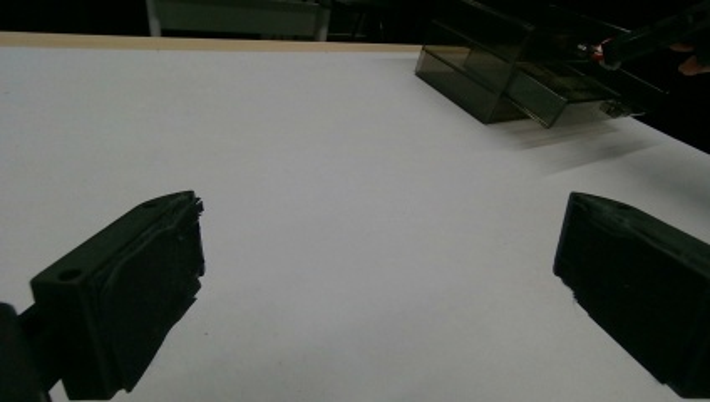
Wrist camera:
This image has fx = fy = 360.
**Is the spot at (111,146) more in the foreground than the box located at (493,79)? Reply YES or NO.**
YES

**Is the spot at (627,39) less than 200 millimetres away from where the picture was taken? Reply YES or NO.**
NO

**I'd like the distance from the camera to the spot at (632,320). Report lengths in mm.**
That's 73 millimetres.

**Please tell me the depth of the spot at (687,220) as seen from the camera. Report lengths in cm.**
That's 35.2 centimetres.

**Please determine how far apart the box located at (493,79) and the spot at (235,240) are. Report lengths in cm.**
I get 32.7 centimetres.

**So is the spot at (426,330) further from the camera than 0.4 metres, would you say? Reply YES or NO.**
NO

